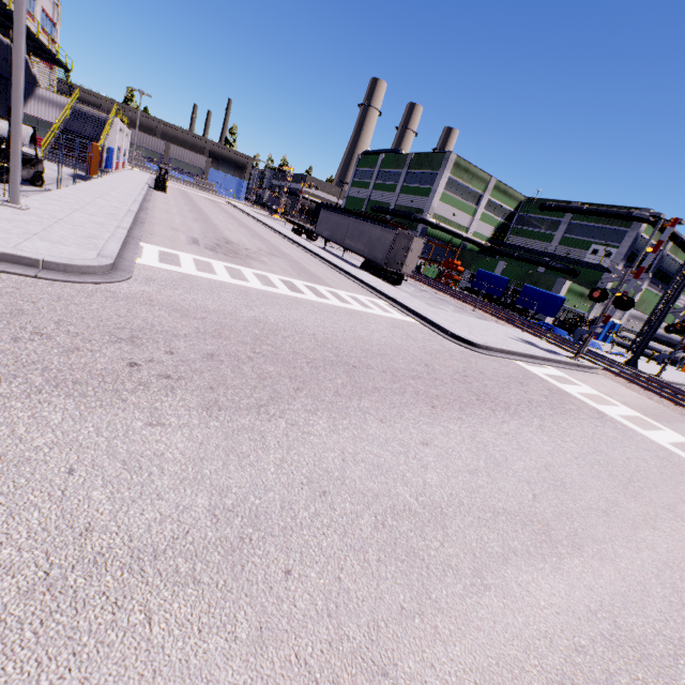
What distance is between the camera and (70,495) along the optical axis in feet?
9.13

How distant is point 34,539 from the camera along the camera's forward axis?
2.40 metres

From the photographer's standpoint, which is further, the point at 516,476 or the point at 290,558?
the point at 516,476

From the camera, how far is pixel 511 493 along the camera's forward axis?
4.91 metres

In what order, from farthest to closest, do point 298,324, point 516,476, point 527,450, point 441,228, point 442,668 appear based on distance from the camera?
1. point 441,228
2. point 298,324
3. point 527,450
4. point 516,476
5. point 442,668

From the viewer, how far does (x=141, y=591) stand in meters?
2.33

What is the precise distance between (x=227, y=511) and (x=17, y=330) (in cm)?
405

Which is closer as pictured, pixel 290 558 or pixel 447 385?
pixel 290 558

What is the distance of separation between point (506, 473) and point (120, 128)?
47.8 meters

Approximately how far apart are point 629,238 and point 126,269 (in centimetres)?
4956

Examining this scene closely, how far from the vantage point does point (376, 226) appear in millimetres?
26078

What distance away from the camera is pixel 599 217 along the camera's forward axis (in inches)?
1647

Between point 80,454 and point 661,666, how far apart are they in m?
5.67

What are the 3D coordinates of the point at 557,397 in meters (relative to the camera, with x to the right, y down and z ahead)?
(6.74, 1.73, 10.76)

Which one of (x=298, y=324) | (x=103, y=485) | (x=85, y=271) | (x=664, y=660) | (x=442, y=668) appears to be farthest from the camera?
(x=298, y=324)

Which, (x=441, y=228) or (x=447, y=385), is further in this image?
(x=441, y=228)

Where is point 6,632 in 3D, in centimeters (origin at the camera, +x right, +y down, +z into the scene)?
(-190, 164, 194)

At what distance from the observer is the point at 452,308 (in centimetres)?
2403

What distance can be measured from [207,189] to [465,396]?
3173 inches

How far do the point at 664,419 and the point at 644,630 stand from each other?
1336 centimetres

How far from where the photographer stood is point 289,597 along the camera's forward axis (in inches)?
103

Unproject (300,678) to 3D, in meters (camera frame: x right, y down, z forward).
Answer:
(-0.27, 2.14, 2.18)

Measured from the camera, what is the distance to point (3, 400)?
3449 mm
